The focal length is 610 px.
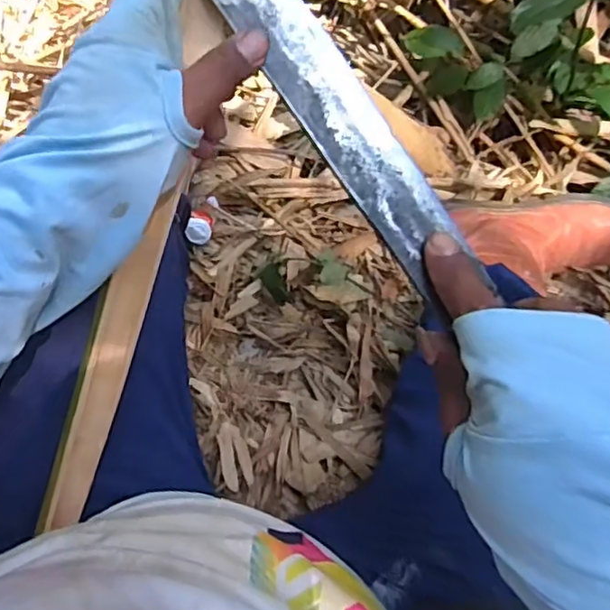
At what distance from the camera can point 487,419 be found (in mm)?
283

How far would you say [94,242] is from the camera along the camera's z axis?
28.8 cm

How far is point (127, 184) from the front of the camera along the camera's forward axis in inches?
10.64

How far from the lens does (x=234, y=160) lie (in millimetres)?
938

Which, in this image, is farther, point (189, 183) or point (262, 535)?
point (189, 183)

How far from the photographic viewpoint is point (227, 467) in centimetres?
73.7

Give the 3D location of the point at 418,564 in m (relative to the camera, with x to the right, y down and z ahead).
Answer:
(0.083, 0.202, 0.541)

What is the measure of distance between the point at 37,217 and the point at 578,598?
27.4 cm

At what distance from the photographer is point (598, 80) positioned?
37.12 inches

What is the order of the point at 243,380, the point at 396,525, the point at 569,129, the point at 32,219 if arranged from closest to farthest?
the point at 32,219
the point at 396,525
the point at 243,380
the point at 569,129

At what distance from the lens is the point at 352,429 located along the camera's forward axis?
31.55 inches

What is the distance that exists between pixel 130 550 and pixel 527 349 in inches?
8.56

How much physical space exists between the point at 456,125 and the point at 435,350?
0.727 metres

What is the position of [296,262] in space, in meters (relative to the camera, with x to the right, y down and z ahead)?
(-0.018, -0.068, 0.909)

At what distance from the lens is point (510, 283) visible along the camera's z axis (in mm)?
781

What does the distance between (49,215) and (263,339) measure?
591mm

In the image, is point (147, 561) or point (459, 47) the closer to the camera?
point (147, 561)

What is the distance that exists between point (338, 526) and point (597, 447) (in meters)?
0.352

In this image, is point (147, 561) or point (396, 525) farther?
point (396, 525)

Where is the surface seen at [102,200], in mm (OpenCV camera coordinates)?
(-95, -49, 270)

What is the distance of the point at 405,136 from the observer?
904mm

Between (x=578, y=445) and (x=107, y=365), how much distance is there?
0.822 feet

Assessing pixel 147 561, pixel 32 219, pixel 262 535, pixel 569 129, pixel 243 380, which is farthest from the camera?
pixel 569 129
